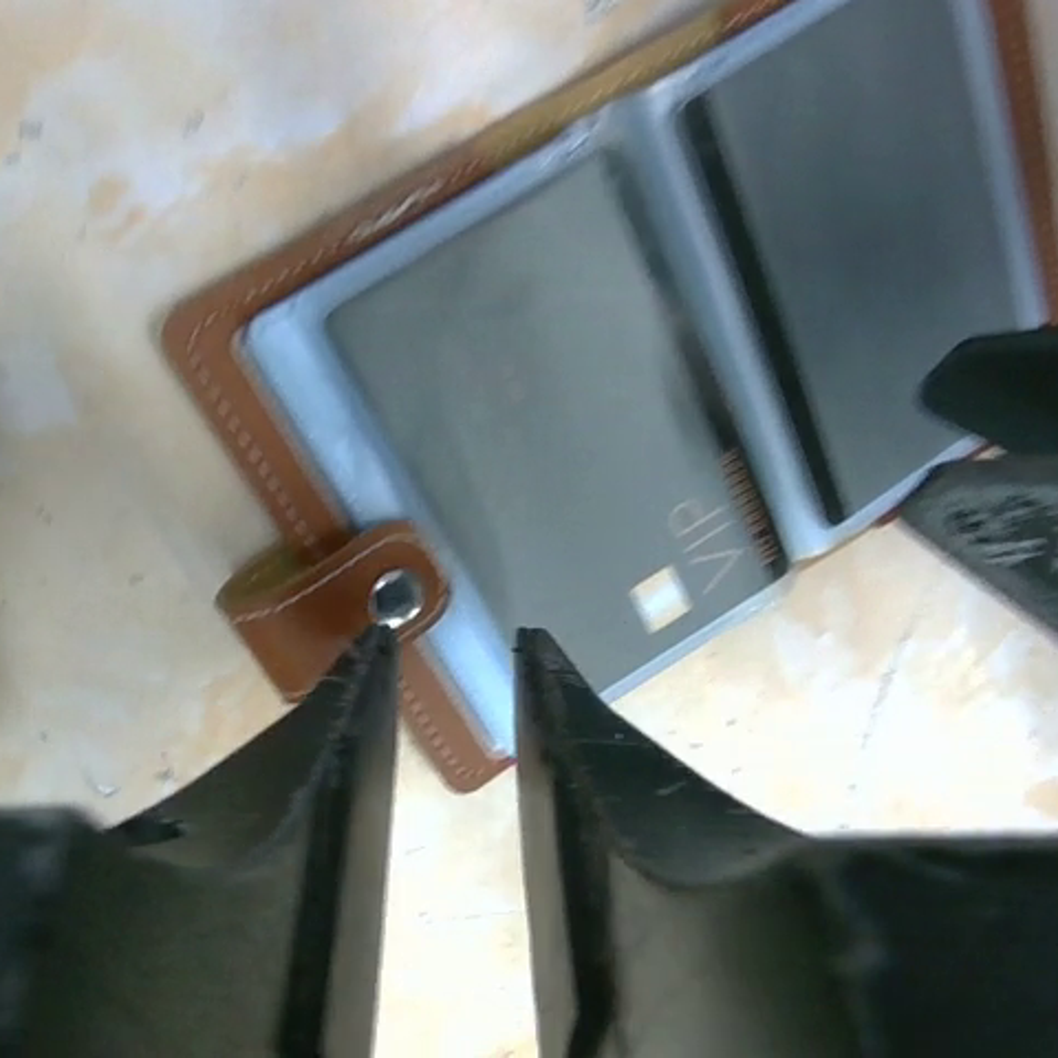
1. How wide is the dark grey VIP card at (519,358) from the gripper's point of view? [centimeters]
The dark grey VIP card at (519,358): about 5.4 cm.
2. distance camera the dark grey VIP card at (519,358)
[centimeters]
I'd estimate 16.2 cm.
